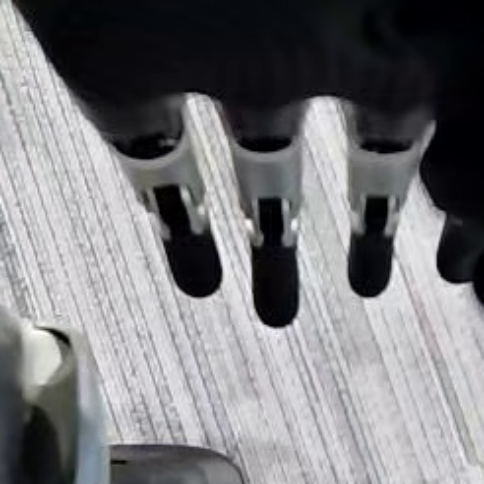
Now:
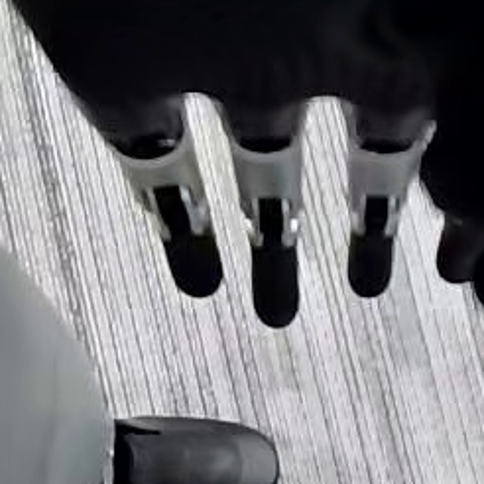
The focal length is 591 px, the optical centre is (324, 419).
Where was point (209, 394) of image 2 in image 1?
[172, 411]
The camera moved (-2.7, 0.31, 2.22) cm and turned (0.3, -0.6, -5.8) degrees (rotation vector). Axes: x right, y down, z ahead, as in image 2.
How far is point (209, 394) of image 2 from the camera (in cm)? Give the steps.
Same point in image 1: (172, 411)
Lens distortion: small
With the camera's turn undone = (172, 411) rotated by (-0.3, 0.6, 5.8) degrees = (180, 399)
Disparity in x = 180 - 209 = -29 px
Pixels from centre = 180 - 324 = -144 px
Depth = (focal length · move right - pixels from centre · move ahead) / disparity = (591 · (-2.7) - (-144) · 2.22) / (-29) = (-1595.7 - (-319.68)) / (-29) = -1276.02 / (-29) = 44.0 cm
